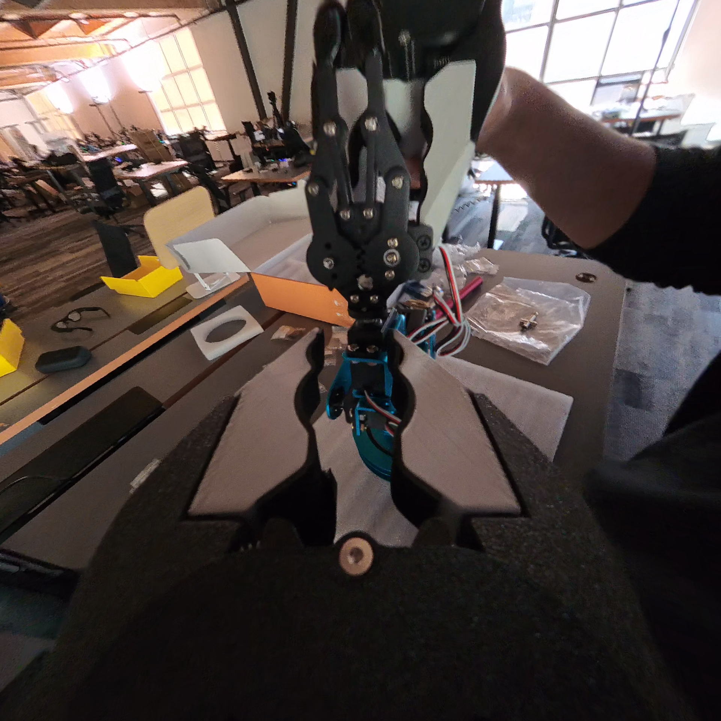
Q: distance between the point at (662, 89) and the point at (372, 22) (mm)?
approx. 6532 mm
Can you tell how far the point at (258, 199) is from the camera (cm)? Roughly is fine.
approx. 94 cm
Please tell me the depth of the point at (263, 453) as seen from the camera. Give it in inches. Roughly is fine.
approx. 3 in
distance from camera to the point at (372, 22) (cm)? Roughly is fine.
approx. 10 cm
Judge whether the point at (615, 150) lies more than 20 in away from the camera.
no
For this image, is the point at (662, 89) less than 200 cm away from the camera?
no
